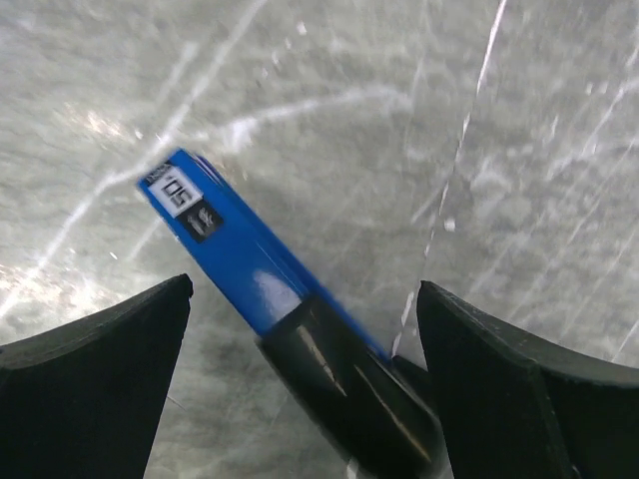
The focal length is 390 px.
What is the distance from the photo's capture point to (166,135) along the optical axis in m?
0.184

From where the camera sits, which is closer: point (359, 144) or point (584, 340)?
point (359, 144)

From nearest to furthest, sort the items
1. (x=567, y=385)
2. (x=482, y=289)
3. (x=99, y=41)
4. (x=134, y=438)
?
(x=567, y=385) → (x=134, y=438) → (x=99, y=41) → (x=482, y=289)

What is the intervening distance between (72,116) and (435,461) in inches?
8.12

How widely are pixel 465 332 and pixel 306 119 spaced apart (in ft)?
0.447

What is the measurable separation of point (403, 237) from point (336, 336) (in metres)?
0.087

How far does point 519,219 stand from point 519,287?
1.56 inches

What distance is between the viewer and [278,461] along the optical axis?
19.9 cm

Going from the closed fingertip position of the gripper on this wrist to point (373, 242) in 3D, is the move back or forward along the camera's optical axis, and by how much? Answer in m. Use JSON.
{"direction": "forward", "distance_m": 0.056}

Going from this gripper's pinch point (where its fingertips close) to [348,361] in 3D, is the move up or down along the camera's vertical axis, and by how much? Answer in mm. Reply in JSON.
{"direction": "down", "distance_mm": 24}

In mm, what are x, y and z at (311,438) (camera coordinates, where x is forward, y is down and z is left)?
(202, 102, 4)

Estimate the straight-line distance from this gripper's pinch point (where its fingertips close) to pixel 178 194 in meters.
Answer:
0.061

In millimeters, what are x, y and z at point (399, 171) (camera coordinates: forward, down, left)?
(208, -38, -43)

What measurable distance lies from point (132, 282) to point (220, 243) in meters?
0.063

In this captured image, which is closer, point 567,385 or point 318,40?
point 567,385

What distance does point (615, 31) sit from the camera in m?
0.233

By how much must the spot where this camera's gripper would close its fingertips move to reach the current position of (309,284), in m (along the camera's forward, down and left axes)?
(0.000, -0.001, -0.002)

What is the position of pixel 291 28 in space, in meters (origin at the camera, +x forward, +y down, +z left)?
(0.194, -0.107, 0.014)

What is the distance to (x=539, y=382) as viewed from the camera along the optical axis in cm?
6.7

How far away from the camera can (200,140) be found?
0.187 metres

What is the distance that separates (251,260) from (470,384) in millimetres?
86

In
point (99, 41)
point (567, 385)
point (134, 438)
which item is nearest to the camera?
point (567, 385)

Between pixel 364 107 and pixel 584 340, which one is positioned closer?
pixel 364 107

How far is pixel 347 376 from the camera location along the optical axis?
0.136m

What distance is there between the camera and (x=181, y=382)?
18.8 centimetres

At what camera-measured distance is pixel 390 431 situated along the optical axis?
134mm

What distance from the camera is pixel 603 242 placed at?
0.235 meters
